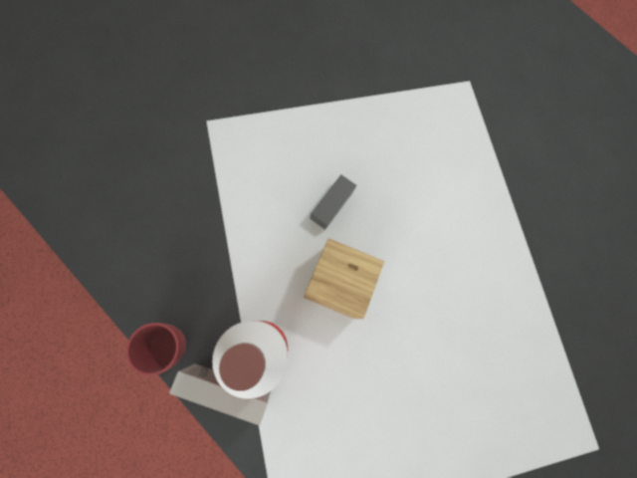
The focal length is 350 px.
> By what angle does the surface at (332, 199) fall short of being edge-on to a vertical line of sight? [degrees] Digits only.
90
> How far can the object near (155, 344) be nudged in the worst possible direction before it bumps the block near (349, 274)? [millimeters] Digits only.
132
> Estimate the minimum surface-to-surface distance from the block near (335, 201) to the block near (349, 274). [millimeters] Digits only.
22
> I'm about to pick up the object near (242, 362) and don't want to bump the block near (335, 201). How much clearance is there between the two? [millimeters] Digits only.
125
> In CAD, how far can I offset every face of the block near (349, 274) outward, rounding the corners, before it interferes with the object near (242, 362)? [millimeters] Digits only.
42
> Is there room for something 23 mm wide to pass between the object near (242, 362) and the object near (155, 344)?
Yes.
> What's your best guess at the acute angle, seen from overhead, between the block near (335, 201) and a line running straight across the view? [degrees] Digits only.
54
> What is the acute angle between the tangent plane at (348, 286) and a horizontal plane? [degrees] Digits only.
0
